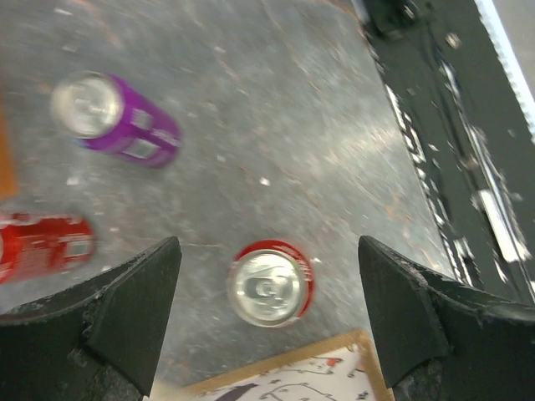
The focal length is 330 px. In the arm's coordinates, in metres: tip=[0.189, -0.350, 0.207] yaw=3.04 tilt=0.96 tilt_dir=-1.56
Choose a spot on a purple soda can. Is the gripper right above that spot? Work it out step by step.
Purple soda can: pixel (110, 120)
Going straight down, the gripper lands at: (299, 231)
Error right in the image ≈ -0.136 m
Error up in the image ≈ 0.089 m
Image right, in the arm's axes = (cos(yaw), sin(yaw)) = (cos(3.04), sin(3.04)) = (-0.995, 0.101)
Image up, in the arm's axes = (-sin(yaw), cos(yaw)) = (-0.101, -0.995)
Move = error right * image right + error up * image up = -0.136 * (-0.995, 0.101) + 0.089 * (-0.101, -0.995) = (0.126, -0.102) m
Target = tip + move = (0.189, -0.350) + (0.126, -0.102) = (0.315, -0.452) m
Distance to move = sqrt(0.126^2 + (-0.102)^2) = 0.162 m
Lined up (within 0.02 m)? 0.162 >= 0.02, so no
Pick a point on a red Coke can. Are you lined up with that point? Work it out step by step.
Red Coke can: pixel (42, 244)
Going straight down, the gripper lands at: (299, 231)
Error right in the image ≈ -0.224 m
Error up in the image ≈ -0.009 m
Image right, in the arm's axes = (cos(yaw), sin(yaw)) = (cos(3.04), sin(3.04)) = (-0.995, 0.101)
Image up, in the arm's axes = (-sin(yaw), cos(yaw)) = (-0.101, -0.995)
Move = error right * image right + error up * image up = -0.224 * (-0.995, 0.101) + (-0.009) * (-0.101, -0.995) = (0.224, -0.014) m
Target = tip + move = (0.189, -0.350) + (0.224, -0.014) = (0.413, -0.364) m
Distance to move = sqrt(0.224^2 + (-0.014)^2) = 0.224 m
Lined up (within 0.02 m)? 0.224 >= 0.02, so no
